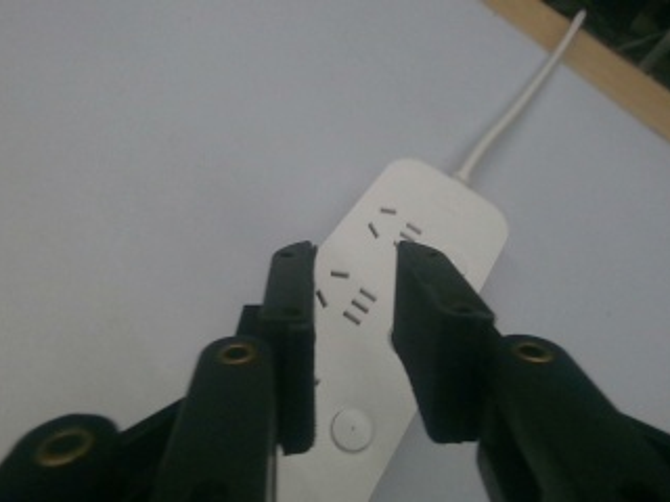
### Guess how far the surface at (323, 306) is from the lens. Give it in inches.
About 7.1 inches from the camera.

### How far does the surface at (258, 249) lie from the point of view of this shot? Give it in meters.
0.223 meters.

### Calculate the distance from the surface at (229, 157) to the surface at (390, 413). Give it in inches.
That's roughly 6.2 inches.

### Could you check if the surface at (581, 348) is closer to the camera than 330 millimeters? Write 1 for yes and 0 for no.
1

